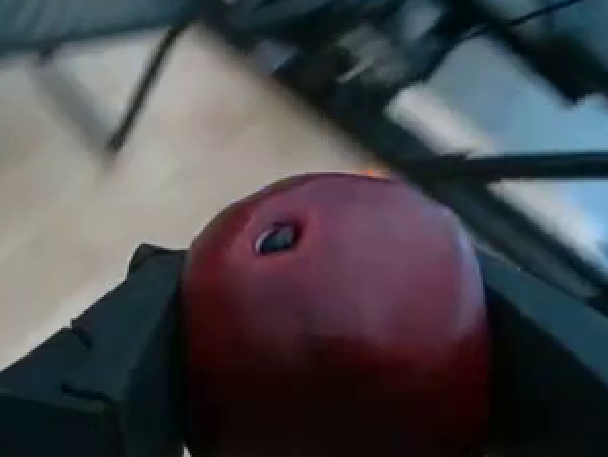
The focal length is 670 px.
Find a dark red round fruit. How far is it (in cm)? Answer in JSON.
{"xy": [332, 292], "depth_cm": 8.0}
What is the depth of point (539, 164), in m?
0.60
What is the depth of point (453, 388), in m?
0.08
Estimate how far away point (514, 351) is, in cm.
8.1
